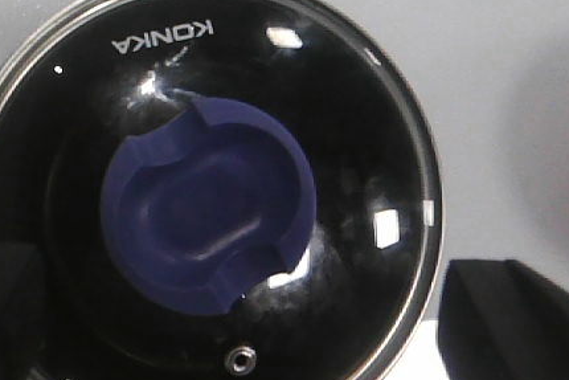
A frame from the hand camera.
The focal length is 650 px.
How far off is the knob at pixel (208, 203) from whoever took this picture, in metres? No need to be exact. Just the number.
0.19
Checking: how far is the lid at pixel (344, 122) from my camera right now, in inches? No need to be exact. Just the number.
9
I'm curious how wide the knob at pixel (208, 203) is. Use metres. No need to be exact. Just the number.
0.06
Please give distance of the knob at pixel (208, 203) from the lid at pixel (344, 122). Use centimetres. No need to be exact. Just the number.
7
